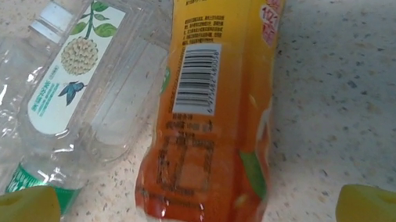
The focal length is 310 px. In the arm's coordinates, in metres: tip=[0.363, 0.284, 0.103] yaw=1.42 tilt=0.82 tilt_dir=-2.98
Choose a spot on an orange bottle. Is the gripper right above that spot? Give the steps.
Orange bottle: at (218, 92)
Spot straight below the gripper: (219, 197)
Error right in the image ≈ 0.001 m
Error up in the image ≈ 0.043 m
Image right, in the arm's axes = (cos(yaw), sin(yaw)) = (cos(1.42), sin(1.42)) = (0.150, 0.989)
Image up, in the arm's axes = (-sin(yaw), cos(yaw)) = (-0.989, 0.150)
Move = error right × image right + error up × image up = 0.001 × (0.150, 0.989) + 0.043 × (-0.989, 0.150) = (-0.042, 0.007) m
Target = tip + move = (0.363, 0.284) + (-0.042, 0.007) = (0.321, 0.291) m
Distance to move = √((-0.042)² + 0.007²) = 0.043 m
Lined up (within 0.02 m)? 0.043 ≥ 0.02, so no
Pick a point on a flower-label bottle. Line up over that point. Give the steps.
Flower-label bottle: at (89, 77)
Spot straight below the gripper: (219, 197)
Error right in the image ≈ -0.068 m
Error up in the image ≈ 0.059 m
Image right, in the arm's axes = (cos(yaw), sin(yaw)) = (cos(1.42), sin(1.42)) = (0.150, 0.989)
Image up, in the arm's axes = (-sin(yaw), cos(yaw)) = (-0.989, 0.150)
Move = error right × image right + error up × image up = -0.068 × (0.150, 0.989) + 0.059 × (-0.989, 0.150) = (-0.069, -0.058) m
Target = tip + move = (0.363, 0.284) + (-0.069, -0.058) = (0.294, 0.226) m
Distance to move = √((-0.069)² + (-0.058)²) = 0.090 m
Lined up already (within 0.02 m)? 0.090 ≥ 0.02, so no
